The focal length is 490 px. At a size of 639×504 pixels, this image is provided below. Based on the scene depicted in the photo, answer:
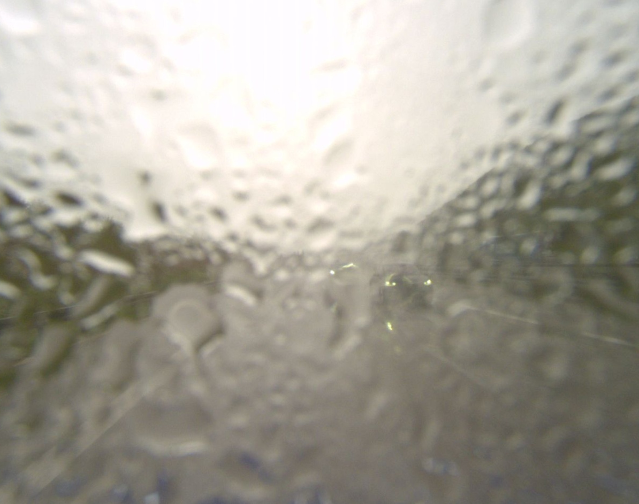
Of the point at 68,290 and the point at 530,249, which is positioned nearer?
the point at 68,290

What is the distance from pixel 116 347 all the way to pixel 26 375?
2695 mm

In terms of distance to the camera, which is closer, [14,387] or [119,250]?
[14,387]

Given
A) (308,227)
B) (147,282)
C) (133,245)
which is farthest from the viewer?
(133,245)

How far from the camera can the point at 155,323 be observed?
14.2 meters

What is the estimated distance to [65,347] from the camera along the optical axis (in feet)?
33.5

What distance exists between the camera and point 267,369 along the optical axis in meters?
7.65

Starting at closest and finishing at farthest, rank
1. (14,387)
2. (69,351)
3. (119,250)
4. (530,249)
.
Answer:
(14,387) < (69,351) < (119,250) < (530,249)

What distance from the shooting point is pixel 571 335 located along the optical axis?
10668 millimetres

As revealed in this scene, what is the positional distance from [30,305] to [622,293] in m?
19.9

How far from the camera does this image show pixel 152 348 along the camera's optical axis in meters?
9.88

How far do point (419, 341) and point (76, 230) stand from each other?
1049 inches

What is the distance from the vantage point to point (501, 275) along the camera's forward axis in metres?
27.4

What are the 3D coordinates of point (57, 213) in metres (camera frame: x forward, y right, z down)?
(28.83, -16.22, -2.33)

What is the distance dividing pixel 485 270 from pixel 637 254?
28.9 meters

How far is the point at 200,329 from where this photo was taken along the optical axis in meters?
12.7

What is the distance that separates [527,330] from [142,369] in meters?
8.57

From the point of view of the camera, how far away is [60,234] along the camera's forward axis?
92.3 ft

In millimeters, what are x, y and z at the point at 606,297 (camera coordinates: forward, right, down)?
(17359, 9649, 1622)

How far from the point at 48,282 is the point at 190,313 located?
6920 mm

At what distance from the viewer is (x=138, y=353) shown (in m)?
9.49

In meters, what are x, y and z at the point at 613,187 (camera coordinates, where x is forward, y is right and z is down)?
(80.30, 45.34, -9.89)

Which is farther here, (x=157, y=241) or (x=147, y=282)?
(x=157, y=241)
